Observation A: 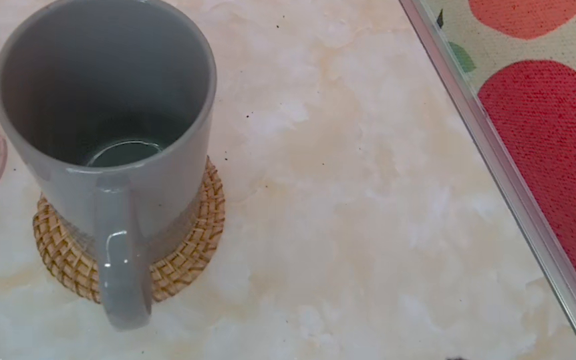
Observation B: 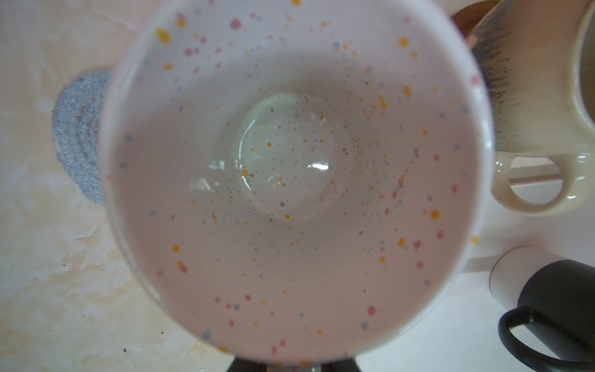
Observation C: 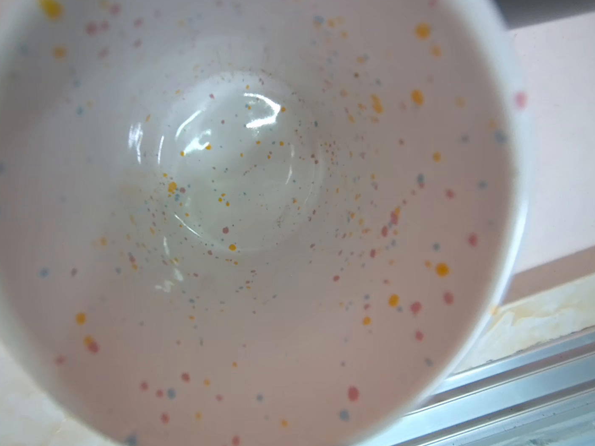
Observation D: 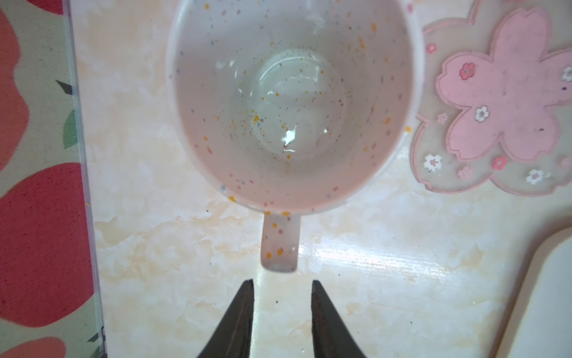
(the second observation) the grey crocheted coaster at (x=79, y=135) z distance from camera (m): 0.17
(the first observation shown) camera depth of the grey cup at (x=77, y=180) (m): 0.15
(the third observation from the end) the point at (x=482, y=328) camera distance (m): 0.24
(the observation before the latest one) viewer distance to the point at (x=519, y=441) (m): 0.23
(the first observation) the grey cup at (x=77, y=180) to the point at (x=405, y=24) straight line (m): 0.31
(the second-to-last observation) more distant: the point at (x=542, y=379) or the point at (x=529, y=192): point at (x=542, y=379)
